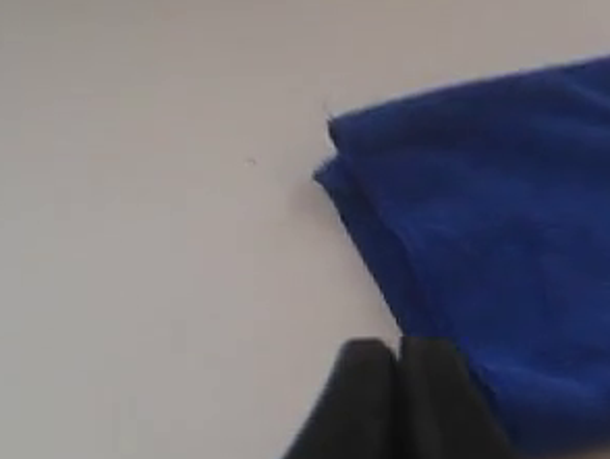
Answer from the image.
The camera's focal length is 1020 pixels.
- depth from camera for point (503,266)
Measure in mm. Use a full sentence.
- From the viewpoint of this photo, point (503,266) is 361 mm away.
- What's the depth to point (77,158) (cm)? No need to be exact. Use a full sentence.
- In camera coordinates, point (77,158) has a depth of 43 cm.
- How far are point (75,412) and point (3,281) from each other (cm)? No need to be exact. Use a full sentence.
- The straight-line distance between point (75,412) and point (3,281) is 7 cm.
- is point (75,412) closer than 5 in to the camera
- No
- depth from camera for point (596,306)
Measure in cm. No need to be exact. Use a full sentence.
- Point (596,306) appears at a camera distance of 35 cm.
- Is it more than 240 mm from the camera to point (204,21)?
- Yes
